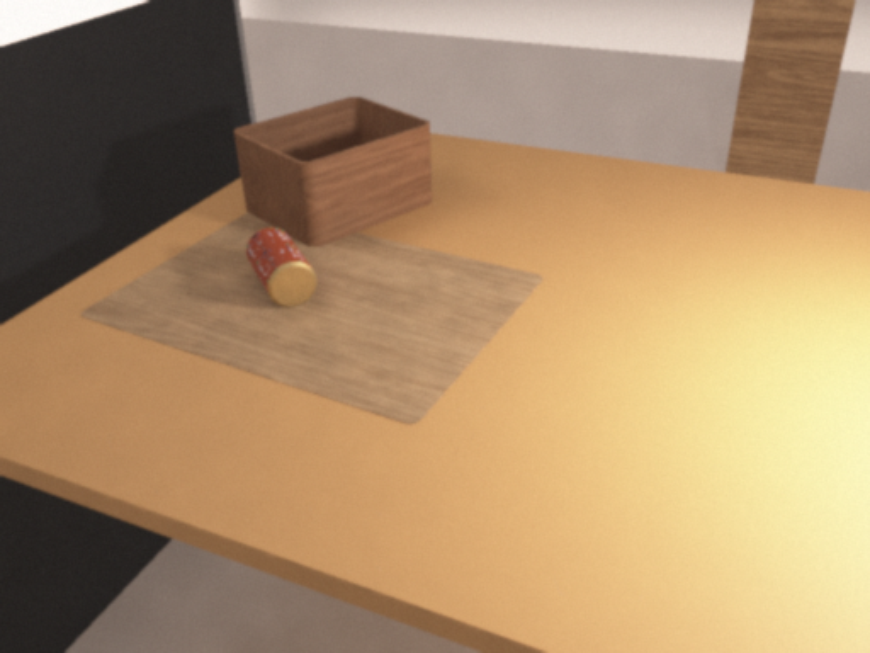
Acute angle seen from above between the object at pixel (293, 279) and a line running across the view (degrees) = 65
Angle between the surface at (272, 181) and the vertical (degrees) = 0
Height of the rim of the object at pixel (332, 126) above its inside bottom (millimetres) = 126
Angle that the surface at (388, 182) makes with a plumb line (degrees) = 0
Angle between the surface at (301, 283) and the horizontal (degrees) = 90
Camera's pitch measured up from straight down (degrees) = 58
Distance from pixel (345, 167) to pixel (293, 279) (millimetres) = 231
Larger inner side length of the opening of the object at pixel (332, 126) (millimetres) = 235
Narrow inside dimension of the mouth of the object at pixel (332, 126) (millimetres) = 193
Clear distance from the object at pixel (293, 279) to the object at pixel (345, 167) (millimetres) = 58
